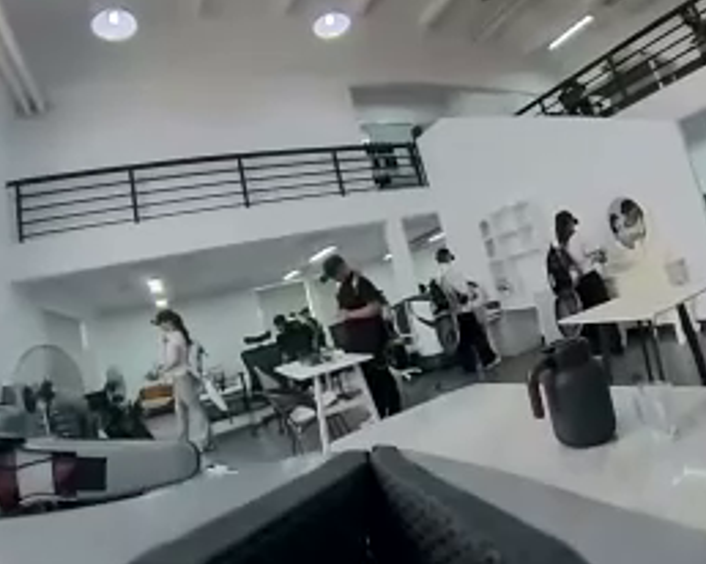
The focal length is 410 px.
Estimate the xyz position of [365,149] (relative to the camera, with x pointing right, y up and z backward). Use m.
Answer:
(0.188, 2.115, -6.374)

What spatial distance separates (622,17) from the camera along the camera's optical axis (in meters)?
6.467

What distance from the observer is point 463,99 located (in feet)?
25.381

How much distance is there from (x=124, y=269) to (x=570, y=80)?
697.9cm

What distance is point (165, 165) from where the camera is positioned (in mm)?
5202

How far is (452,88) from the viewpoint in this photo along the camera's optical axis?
24.174 feet

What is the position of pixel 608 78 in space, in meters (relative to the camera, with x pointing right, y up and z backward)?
(3.891, 3.065, -5.197)

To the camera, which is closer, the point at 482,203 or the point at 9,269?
the point at 9,269

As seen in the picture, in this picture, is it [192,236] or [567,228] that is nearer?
[567,228]

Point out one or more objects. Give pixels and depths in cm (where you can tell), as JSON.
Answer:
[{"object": "jug", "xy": [581, 395], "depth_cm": 74.0}, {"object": "glass", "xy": [644, 417]}]

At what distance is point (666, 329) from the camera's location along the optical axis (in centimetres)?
369.3

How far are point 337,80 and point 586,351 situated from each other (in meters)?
6.647

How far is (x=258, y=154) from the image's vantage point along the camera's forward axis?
566.3 centimetres

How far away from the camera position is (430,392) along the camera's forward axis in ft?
14.919

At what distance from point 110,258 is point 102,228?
15.47 inches

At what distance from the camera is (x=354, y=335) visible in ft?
11.264

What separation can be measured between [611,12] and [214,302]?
9.830 metres
